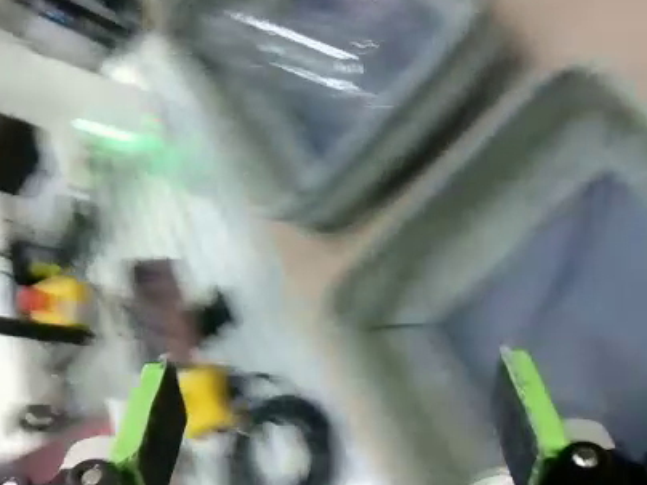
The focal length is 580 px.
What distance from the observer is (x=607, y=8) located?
366 mm

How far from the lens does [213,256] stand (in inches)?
29.97

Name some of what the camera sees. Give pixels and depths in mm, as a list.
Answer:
- Can basket (610,256): 335 mm

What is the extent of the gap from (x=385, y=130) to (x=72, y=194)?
713 millimetres

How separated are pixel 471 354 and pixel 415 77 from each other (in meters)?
0.185

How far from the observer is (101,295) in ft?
2.852

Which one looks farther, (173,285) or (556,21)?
(173,285)

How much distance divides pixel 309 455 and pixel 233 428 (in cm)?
11.7

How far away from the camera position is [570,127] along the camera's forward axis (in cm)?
34.7

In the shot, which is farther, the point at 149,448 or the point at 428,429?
the point at 428,429

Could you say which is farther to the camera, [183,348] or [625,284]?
[183,348]

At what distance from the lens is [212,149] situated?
812mm

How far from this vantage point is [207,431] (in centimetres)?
64.8

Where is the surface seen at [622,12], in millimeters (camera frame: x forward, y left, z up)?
(359, -216, 165)

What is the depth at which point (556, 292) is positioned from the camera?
0.353m

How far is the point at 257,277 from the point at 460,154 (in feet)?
1.415

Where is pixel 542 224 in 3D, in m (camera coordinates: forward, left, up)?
(0.365, -0.144, 0.011)

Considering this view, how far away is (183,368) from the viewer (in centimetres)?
64.0
